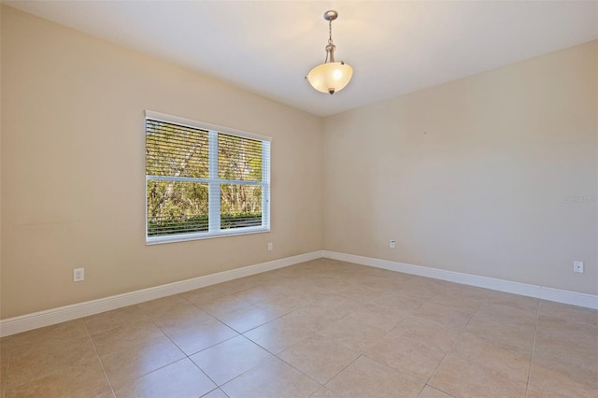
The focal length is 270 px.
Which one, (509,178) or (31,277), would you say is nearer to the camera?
(31,277)

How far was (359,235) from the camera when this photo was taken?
4562 mm

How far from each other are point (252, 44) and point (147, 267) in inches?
103

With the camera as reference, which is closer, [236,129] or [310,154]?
[236,129]

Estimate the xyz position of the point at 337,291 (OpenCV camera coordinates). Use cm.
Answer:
(47, 112, 322)

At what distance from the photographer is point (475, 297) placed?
298 cm

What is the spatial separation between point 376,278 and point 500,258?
1.50 m

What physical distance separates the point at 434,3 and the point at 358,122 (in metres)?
2.46

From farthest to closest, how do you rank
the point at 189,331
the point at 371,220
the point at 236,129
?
1. the point at 371,220
2. the point at 236,129
3. the point at 189,331

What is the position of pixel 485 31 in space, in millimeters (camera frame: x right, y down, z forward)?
(1736, -1562, 2469)

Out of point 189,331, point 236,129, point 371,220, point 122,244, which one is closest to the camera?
point 189,331

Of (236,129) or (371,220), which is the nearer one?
(236,129)

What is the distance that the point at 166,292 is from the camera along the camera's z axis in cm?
303

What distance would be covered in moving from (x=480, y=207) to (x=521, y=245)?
0.58m

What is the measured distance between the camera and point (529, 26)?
2.42m

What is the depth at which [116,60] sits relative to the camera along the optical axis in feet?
8.87

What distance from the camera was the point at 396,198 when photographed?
412 cm

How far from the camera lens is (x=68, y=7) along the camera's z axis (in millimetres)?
2191

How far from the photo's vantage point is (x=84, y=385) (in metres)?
1.58

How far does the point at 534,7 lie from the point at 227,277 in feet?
13.7

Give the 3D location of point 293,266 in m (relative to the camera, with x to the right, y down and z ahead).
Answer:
(-0.08, 1.11, 4.35)

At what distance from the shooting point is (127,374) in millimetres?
1683

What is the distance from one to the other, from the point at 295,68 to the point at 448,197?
2621 millimetres
